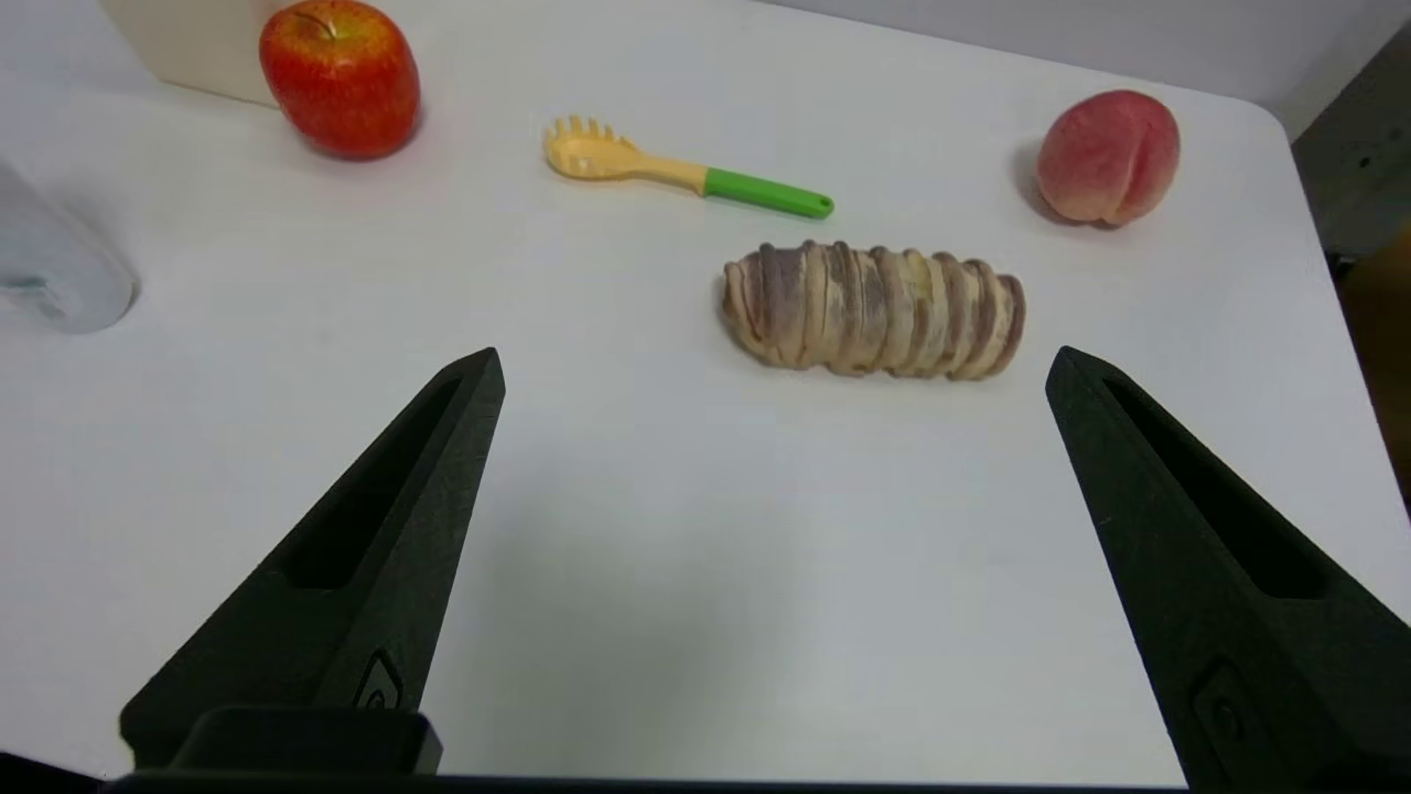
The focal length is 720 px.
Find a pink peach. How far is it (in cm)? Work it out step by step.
Location: (1108, 157)
Edges: (1099, 225), (1116, 90)
Size in pixels = √((1116 − 1099)² + (225 − 90)²) = 136 px
Real size ≈ 7.3 cm
Distance from the camera = focal length × real size ÷ size in pixels = 720 × 7.3 ÷ 136 = 38.6 cm
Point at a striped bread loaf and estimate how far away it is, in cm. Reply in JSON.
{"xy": [873, 310], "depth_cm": 33.8}
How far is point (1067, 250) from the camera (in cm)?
42.1
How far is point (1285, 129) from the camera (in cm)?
53.6
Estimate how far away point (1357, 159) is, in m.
0.723
